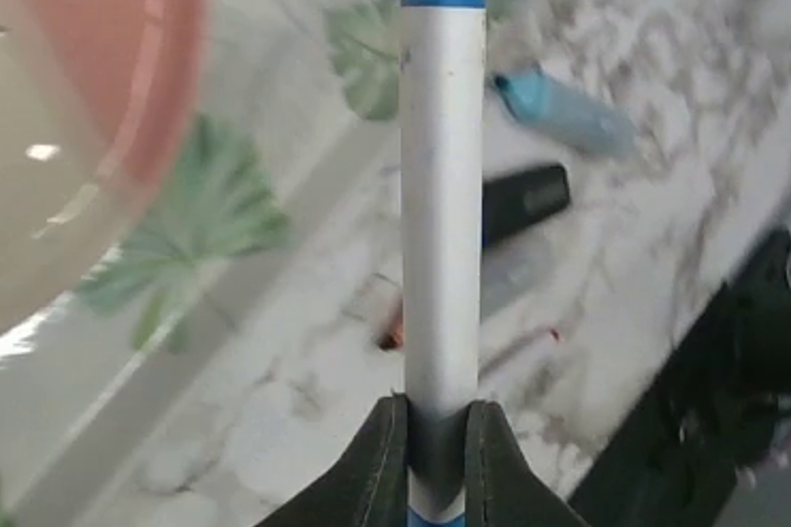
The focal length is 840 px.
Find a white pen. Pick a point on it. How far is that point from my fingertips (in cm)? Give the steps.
Where the fingertips would meet: at (443, 414), depth ≈ 14.9 cm
White pen: at (442, 11), depth ≈ 11.9 cm
Forward = object depth − fingertip depth = 11.9 − 14.9 = -3.0 cm
Right of the fingertips ≈ 0.1 cm
Down from the fingertips ≈ -6.1 cm
Total distance = √(forward² + right² + down²) = √((-3.0)² + 0.1² + (-6.1)²) = 6.8 cm
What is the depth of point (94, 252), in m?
0.212
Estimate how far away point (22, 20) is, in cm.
19.9
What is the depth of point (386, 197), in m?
0.312
